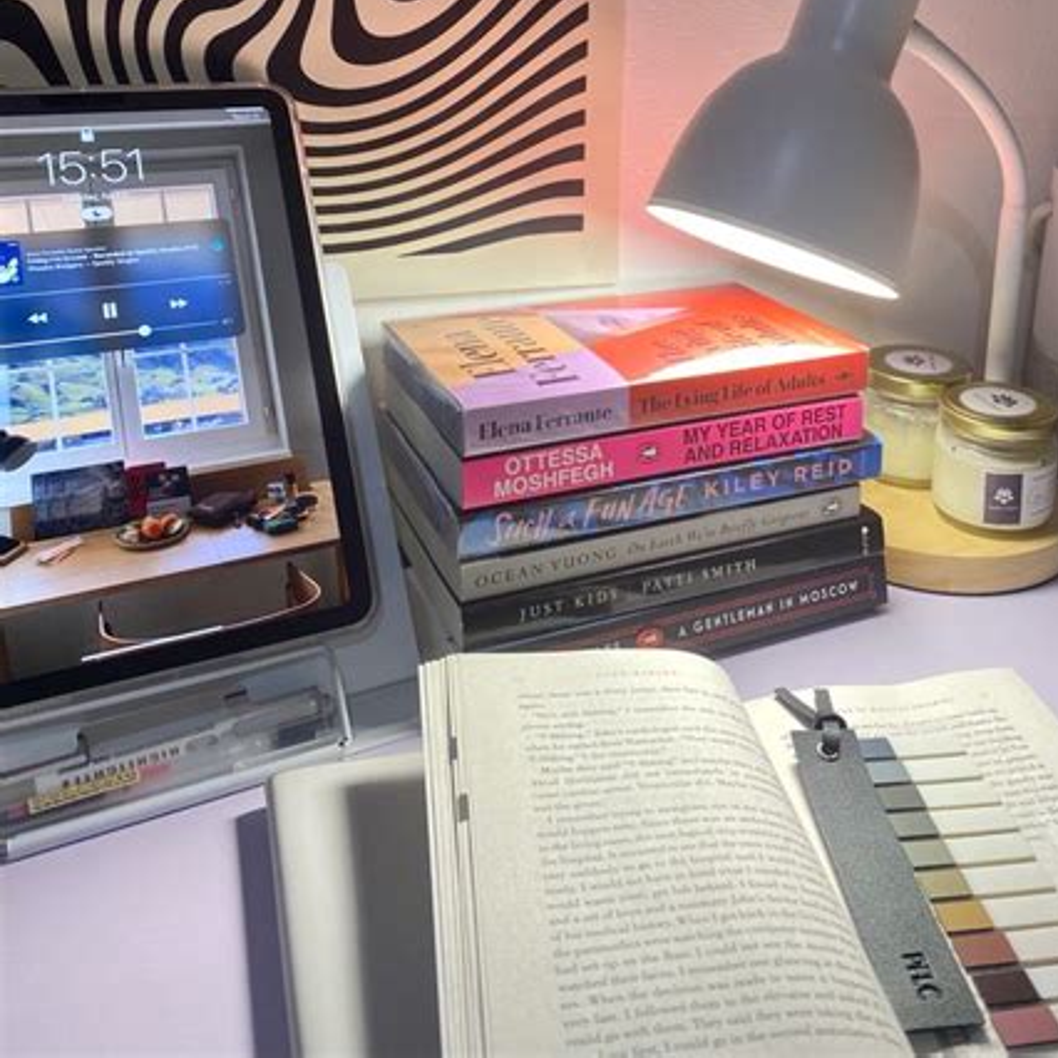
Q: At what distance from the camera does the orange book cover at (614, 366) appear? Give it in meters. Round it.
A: Around 0.81 m
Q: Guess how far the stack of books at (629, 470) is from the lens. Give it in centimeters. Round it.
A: Around 79 cm
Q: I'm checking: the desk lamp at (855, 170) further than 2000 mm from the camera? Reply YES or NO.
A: NO
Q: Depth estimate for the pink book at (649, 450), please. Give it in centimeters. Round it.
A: Around 79 cm
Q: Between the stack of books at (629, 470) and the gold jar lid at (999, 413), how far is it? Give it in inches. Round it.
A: Around 8 in
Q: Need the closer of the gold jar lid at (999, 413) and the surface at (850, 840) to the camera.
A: The surface at (850, 840)
